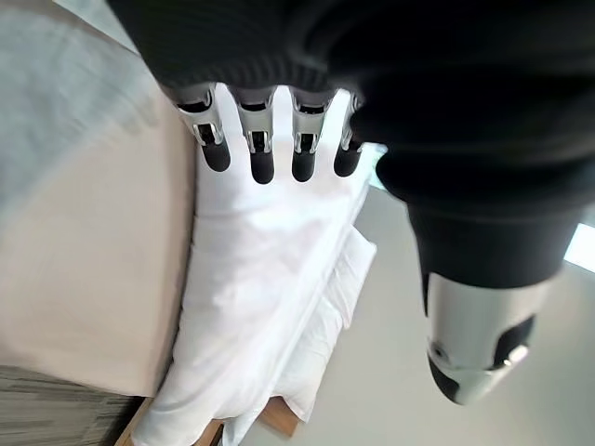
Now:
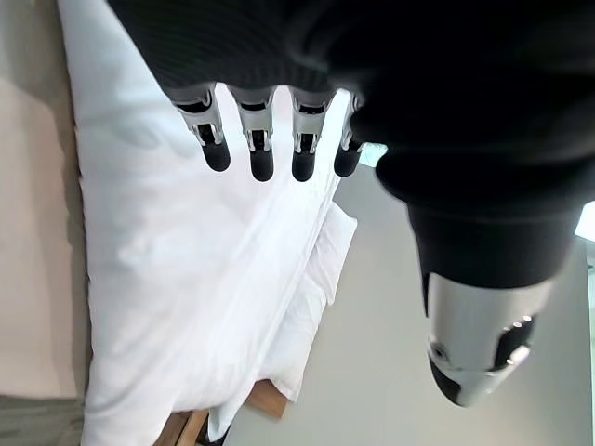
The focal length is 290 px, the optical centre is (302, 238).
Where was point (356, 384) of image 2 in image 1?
[367, 410]
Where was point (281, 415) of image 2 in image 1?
[291, 434]
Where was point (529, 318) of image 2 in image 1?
on the gripper
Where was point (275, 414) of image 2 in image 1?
[286, 433]
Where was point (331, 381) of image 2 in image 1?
[342, 405]
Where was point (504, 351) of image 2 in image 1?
on the gripper
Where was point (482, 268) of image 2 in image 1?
on the gripper
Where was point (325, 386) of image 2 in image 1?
[337, 410]
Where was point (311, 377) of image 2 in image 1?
[323, 399]
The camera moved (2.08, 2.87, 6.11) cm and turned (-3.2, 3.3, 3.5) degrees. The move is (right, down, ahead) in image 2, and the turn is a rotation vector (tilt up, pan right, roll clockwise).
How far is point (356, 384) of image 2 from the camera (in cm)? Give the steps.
Match in image 1: (367, 410)
Lens distortion: small
Corrected for the turn = (367, 410) rotated by (3.2, -3.3, -3.5) degrees = (357, 383)
Parallax in x = 357 - 356 = 1 px, too small to triangulate
Depth ≈ 126.3 cm
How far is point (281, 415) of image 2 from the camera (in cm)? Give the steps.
Match in image 1: (291, 434)
Lens distortion: small
Corrected for the turn = (291, 434) rotated by (3.2, -3.3, -3.5) degrees = (286, 413)
Parallax in x = 286 - 281 = 5 px, too small to triangulate
Depth ≈ 114.3 cm
